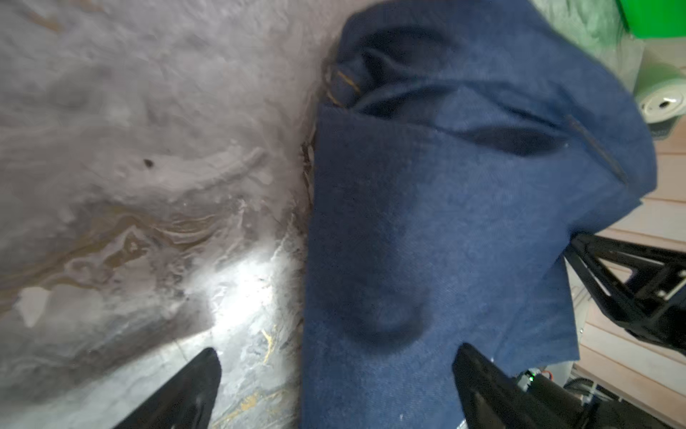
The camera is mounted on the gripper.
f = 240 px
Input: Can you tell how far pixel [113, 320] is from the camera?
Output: 88mm
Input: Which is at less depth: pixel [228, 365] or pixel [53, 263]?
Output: Pixel [53, 263]
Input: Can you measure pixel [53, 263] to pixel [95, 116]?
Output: 46mm
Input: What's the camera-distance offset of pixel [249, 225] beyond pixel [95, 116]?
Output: 31mm
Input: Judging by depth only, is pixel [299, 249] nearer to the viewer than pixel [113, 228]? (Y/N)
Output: N
